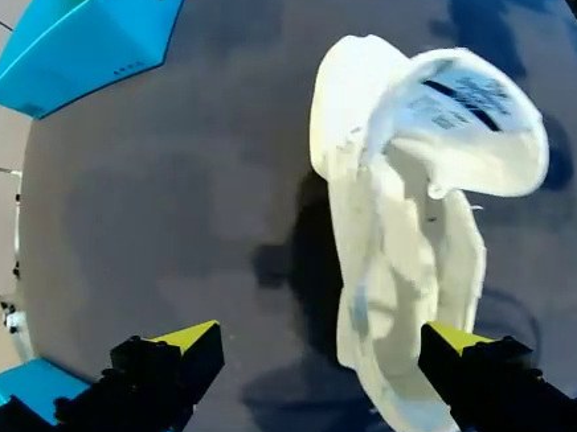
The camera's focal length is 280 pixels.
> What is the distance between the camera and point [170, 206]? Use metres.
0.26m.
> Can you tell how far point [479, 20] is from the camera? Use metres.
0.22m.
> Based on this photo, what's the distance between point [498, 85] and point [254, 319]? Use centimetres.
24cm.
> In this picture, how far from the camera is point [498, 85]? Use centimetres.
6cm.
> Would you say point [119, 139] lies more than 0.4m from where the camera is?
No.
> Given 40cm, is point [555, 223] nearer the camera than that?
Yes.
